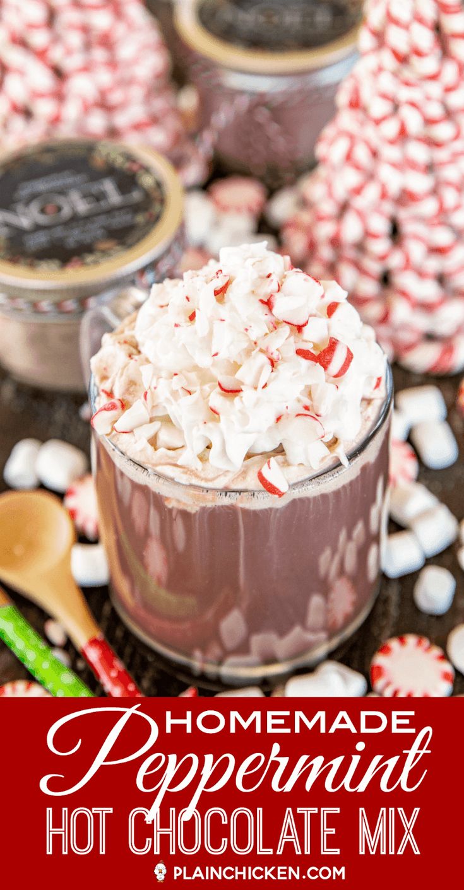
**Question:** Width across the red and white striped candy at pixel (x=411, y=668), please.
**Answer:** Approx. 26 mm

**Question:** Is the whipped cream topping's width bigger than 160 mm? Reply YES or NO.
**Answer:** NO

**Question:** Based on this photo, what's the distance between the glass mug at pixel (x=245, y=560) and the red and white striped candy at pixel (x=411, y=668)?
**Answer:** Approx. 82 mm

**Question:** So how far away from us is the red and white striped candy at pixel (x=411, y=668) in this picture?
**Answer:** Approx. 483 mm

